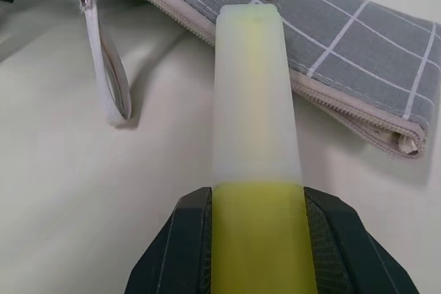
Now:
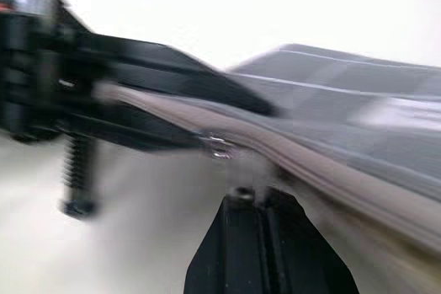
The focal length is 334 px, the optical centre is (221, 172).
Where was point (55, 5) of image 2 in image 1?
out of view
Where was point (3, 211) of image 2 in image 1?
out of view
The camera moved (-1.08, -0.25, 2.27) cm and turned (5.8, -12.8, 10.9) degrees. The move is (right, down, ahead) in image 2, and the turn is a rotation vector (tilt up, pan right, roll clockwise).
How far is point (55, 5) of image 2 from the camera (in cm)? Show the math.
Same point in image 1: out of view, so can't triangulate
Depth ≈ 10.2 cm
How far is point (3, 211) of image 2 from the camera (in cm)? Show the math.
Same point in image 1: out of view, so can't triangulate
Depth ≈ 17.0 cm
